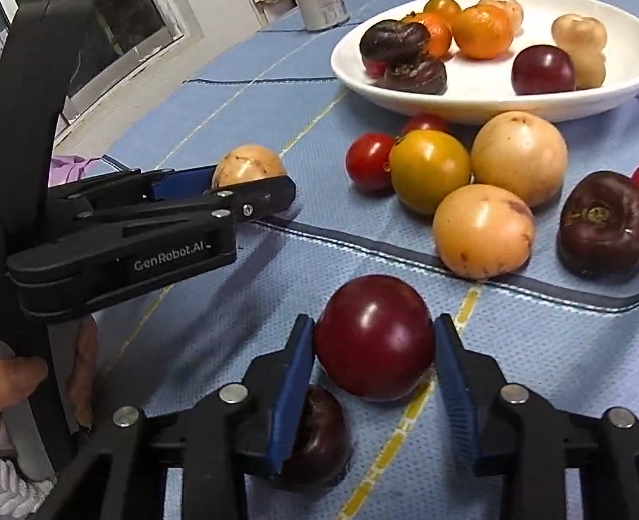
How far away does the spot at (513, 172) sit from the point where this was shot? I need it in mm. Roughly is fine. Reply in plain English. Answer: About 130mm.
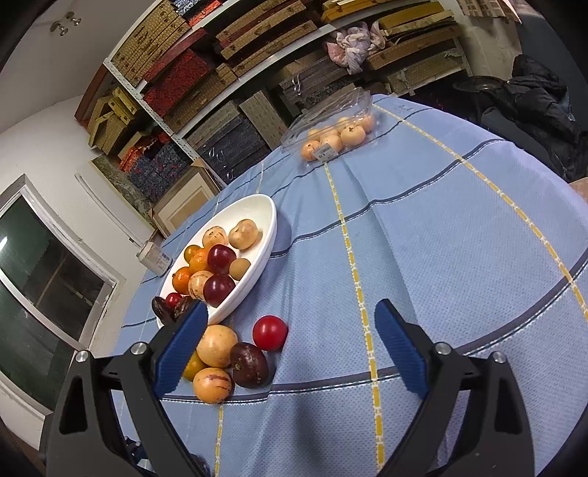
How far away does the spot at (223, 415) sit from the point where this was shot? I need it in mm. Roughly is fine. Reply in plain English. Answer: About 161mm.
